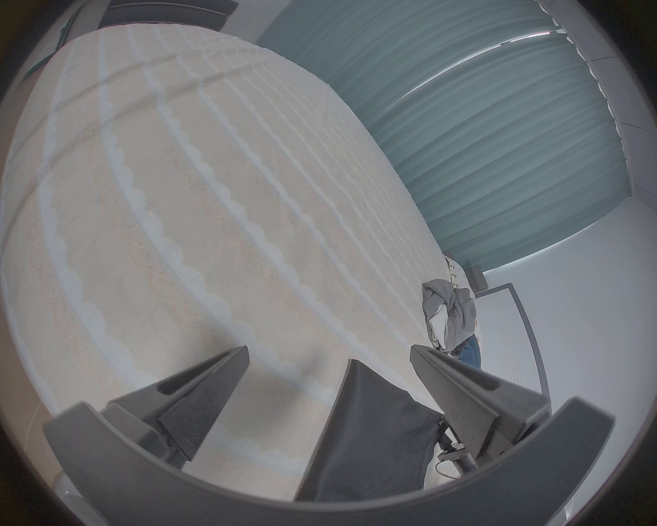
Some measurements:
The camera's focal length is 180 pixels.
Of the pair point (397,341) and point (455,333), the one farther out is point (455,333).
Measured from the camera, point (204,170) is 14.9 cm away.
Point (210,337) is at a depth of 11.2 cm.
The picture puts point (256,273) at a depth of 15.8 cm.
The distance separating point (210,337) and point (256,273) is roughly 6.8 cm.
From where the picture was taken, point (191,249) is about 12.2 cm away.
